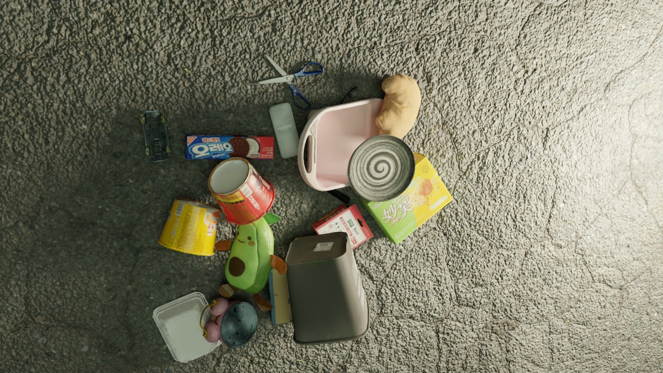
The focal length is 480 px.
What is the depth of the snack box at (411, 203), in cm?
130.1
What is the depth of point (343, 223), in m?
1.262
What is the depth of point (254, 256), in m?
1.119
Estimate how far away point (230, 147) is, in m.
1.111
